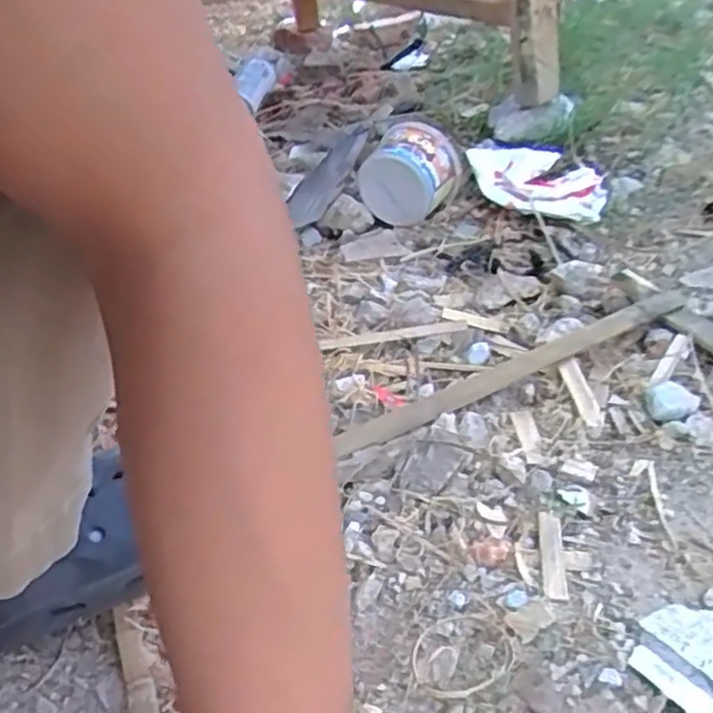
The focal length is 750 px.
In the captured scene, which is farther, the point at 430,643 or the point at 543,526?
the point at 543,526

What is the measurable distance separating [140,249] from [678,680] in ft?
1.089

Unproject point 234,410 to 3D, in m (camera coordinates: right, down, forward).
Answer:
(-0.035, 0.016, 0.216)

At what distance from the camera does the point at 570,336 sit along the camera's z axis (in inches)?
23.44

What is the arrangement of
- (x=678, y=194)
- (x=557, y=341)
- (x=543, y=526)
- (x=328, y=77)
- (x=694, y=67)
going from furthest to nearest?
1. (x=328, y=77)
2. (x=694, y=67)
3. (x=678, y=194)
4. (x=557, y=341)
5. (x=543, y=526)

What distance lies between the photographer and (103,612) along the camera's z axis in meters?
0.442

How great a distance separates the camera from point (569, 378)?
0.571 meters

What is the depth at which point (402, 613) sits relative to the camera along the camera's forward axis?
1.417ft

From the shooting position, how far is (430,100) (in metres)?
1.184

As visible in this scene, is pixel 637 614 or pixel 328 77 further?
pixel 328 77

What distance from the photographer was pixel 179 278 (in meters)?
0.210

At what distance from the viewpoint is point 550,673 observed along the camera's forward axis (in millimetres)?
381

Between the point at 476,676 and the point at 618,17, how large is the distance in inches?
60.54

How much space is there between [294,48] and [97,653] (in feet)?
4.512

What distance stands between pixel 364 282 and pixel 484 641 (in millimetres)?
398

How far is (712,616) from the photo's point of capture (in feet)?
1.307

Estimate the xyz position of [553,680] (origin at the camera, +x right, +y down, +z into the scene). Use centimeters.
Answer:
(10.0, 16.4, 37.7)

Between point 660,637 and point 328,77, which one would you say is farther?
point 328,77

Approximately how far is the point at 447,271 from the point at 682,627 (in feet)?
1.419

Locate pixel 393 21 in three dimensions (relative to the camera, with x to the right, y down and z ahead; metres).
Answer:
(0.079, -0.720, 1.609)

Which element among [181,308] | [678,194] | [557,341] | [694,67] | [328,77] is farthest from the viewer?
[328,77]

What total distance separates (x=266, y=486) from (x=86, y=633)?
285 mm

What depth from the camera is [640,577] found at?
1.420 ft
